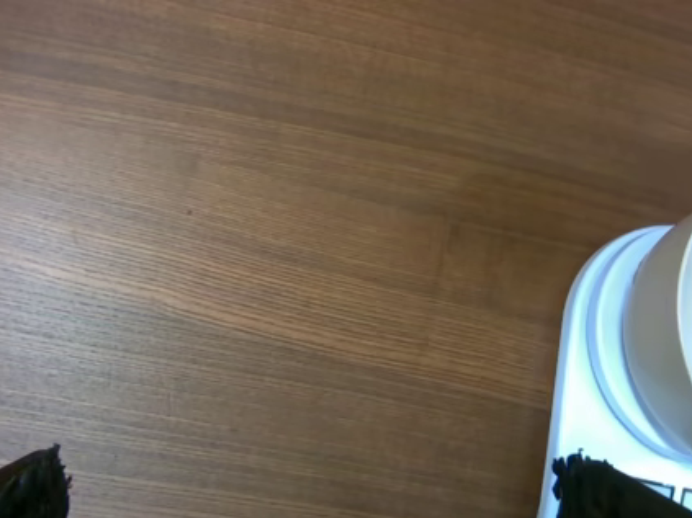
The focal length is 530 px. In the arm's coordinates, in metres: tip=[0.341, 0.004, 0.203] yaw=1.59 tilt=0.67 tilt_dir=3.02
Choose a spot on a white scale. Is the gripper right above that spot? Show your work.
White scale: at (602, 424)
Where the gripper would land: (279, 429)
Gap right in the picture ≈ 0.186 m
Gap up in the picture ≈ 0.003 m
Picture right, in the arm's axes = (cos(yaw), sin(yaw)) = (cos(1.59), sin(1.59)) = (-0.019, 1.000)
Picture up, in the arm's axes = (-sin(yaw), cos(yaw)) = (-1.000, -0.019)
Move = gap right * picture right + gap up * picture up = 0.186 * (-0.019, 1.000) + 0.003 * (-1.000, -0.019) = (-0.007, 0.186) m
New position = tip + move = (0.341, 0.004) + (-0.007, 0.186) = (0.334, 0.190) m
Length of the move = sqrt((-0.007)^2 + 0.186^2) = 0.186 m
Lined up (within 0.02 m)? 0.186 >= 0.02, so no
